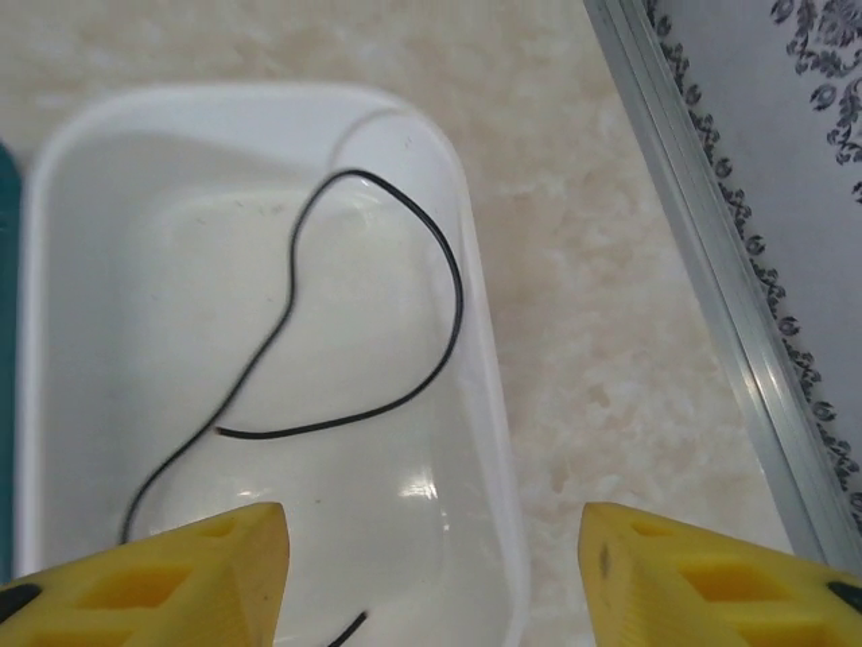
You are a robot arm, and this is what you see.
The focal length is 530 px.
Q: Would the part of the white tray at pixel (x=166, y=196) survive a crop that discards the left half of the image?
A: no
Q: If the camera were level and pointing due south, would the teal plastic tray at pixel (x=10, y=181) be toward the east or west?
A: east
